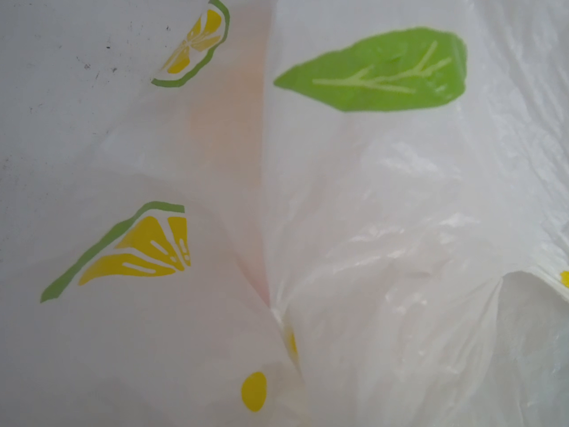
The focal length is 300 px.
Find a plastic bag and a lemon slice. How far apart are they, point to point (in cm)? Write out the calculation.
Plastic bag: pixel (107, 387), depth ≈ 16.6 cm
Lemon slice: pixel (190, 57), depth ≈ 23.0 cm
Difference in the image plane ≈ 21.2 cm
Depth difference = 23.0 - 16.6 = 6.4 cm
Straight-line distance = √(difference in the image plane² + depth difference²) = √(21.2² + 6.4²) = 22.1 cm
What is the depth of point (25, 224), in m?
0.172
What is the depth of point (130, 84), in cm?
21.1
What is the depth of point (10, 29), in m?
0.194
